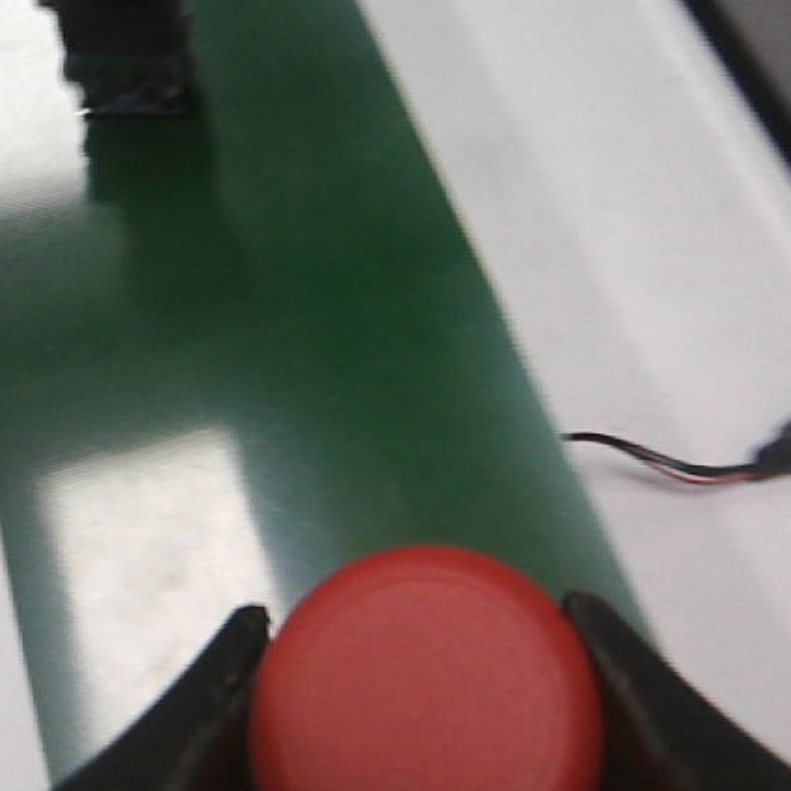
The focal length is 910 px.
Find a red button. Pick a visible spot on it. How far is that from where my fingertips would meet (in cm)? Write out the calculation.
Where the fingertips would meet: at (434, 673), depth ≈ 11.7 cm
Red button: at (427, 717), depth ≈ 8.8 cm
Forward = object depth - fingertip depth = 8.8 - 11.7 = -2.9 cm
Right of the fingertips ≈ -0.1 cm
Down from the fingertips ≈ -0.4 cm
Straight-line distance = √(forward² + right² + down²) = √((-2.9)² + (-0.1)² + (-0.4)²) = 2.9 cm
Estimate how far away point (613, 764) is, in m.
0.089
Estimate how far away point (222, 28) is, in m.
0.302
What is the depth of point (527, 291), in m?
0.358
